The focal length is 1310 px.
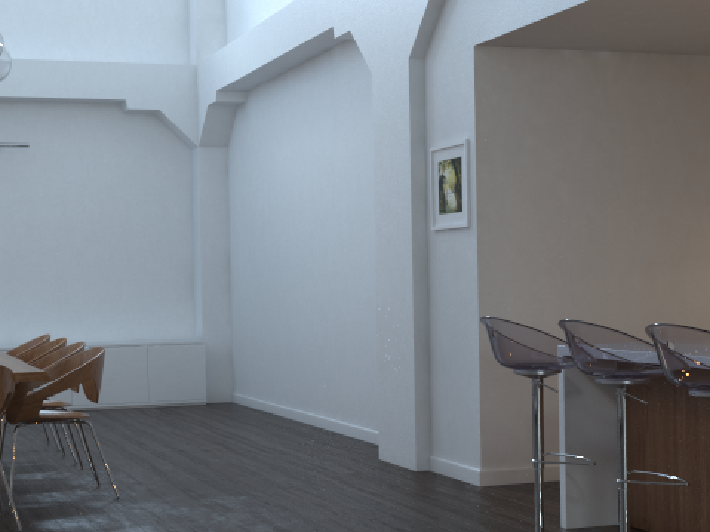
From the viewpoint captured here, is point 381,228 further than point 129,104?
No

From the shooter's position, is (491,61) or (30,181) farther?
(30,181)

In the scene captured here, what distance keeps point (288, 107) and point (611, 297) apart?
14.2 ft

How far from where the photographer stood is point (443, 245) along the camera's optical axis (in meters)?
7.93

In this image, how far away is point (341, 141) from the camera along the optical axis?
10.1m

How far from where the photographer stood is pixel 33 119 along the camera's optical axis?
12705mm

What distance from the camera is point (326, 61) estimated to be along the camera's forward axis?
1038 centimetres

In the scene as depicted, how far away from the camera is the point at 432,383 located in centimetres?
812

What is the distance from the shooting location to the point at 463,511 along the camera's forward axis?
667 cm

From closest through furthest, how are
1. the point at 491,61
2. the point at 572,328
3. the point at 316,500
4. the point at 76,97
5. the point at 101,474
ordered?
the point at 572,328, the point at 316,500, the point at 491,61, the point at 101,474, the point at 76,97

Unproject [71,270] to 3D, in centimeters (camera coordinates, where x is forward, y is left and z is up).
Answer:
(1281, 279, -4)

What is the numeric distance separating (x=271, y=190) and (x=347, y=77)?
6.77 feet

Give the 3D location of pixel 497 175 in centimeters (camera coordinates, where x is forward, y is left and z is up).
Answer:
(757, -81, 51)

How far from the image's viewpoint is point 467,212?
760 cm

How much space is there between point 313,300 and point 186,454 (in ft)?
7.05

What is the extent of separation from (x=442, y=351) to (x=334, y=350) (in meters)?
2.44

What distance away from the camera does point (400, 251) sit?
8292 millimetres

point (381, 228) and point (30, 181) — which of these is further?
point (30, 181)

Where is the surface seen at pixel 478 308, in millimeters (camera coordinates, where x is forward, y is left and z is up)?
(7519, -697, -246)

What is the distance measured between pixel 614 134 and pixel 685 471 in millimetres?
2661

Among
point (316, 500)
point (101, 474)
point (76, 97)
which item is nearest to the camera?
point (316, 500)

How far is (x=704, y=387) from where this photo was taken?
4.49 metres

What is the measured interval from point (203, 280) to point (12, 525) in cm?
666
